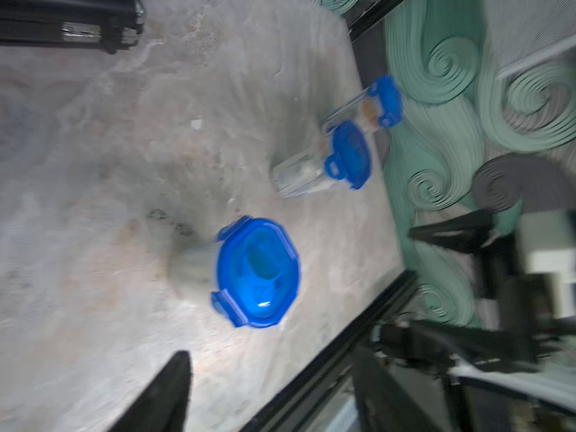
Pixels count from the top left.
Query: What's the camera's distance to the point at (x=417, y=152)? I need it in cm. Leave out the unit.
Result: 73
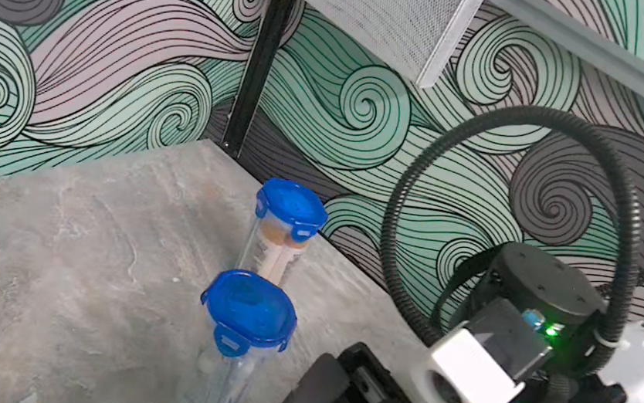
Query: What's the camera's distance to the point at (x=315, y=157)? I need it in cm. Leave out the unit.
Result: 97
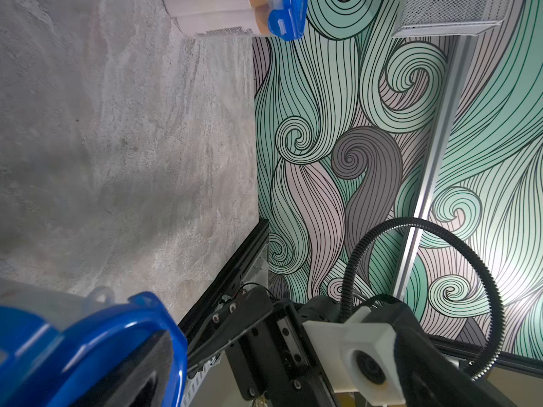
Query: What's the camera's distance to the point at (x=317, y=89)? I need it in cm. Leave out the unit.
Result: 53
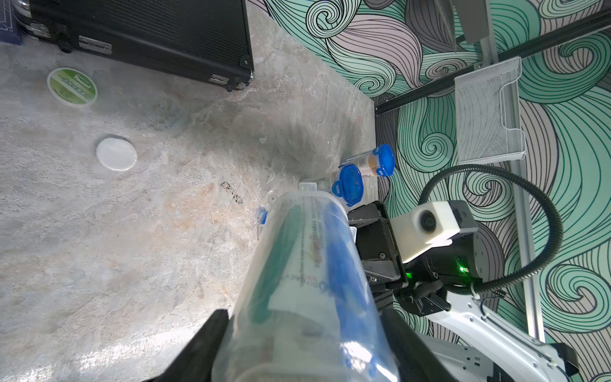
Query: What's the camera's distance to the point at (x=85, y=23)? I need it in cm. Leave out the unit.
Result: 26
